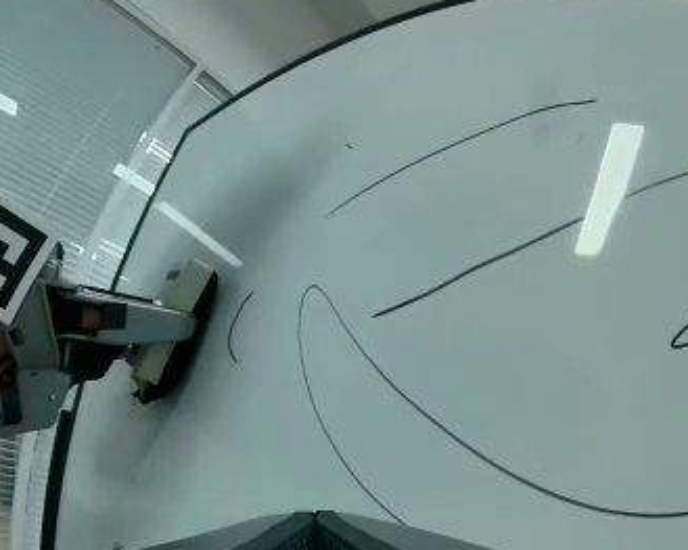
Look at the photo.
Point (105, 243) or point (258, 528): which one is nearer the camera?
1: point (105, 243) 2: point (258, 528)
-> 2
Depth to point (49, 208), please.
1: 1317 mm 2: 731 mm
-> 2
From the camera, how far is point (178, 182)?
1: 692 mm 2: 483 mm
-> 2
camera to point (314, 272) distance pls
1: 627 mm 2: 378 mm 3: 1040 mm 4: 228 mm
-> 4
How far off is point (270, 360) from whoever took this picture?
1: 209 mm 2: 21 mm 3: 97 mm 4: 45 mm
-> 1
